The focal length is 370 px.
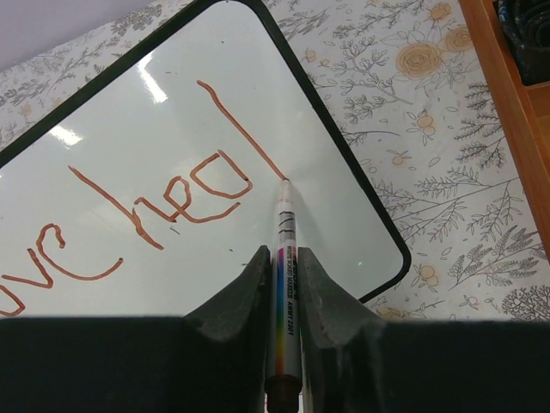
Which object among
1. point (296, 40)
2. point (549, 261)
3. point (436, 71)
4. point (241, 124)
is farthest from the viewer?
point (296, 40)

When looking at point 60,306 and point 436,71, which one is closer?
point 60,306

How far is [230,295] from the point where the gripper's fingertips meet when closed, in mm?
57

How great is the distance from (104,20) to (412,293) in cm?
53.3

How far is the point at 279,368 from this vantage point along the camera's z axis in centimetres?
9.7

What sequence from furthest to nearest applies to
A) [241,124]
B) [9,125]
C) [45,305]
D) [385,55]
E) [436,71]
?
[9,125] → [385,55] → [436,71] → [45,305] → [241,124]

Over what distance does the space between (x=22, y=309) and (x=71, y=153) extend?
0.352 feet

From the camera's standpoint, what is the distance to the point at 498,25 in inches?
10.54

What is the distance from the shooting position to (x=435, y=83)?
1.068 ft

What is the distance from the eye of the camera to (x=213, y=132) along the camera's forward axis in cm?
19.0

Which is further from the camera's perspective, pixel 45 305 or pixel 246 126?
pixel 45 305

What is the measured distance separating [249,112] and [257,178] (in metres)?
0.036

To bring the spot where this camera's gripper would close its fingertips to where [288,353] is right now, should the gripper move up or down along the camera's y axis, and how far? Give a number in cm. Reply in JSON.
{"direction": "down", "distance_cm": 2.0}

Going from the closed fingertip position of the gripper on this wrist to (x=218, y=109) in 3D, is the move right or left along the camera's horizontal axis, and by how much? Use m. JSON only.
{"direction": "left", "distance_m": 0.032}

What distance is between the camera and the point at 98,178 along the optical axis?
0.192m

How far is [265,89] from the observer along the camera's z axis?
184mm

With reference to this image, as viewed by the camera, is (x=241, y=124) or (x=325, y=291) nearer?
(x=325, y=291)

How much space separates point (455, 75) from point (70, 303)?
0.344m

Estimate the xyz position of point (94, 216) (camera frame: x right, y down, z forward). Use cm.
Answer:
(-9.7, 0.5, 20.1)

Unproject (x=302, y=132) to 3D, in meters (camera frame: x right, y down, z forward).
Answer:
(0.015, -0.039, 0.197)

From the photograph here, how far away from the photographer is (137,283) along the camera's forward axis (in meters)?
0.226

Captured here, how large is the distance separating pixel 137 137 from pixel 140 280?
0.294 feet

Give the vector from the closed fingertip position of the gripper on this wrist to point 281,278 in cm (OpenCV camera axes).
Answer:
(-0.2, 0.4, -2.2)

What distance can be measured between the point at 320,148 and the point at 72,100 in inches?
4.86

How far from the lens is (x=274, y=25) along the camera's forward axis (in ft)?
0.569

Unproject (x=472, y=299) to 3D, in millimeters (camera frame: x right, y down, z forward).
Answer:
(144, 68, 263)

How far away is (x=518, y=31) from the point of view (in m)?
0.253
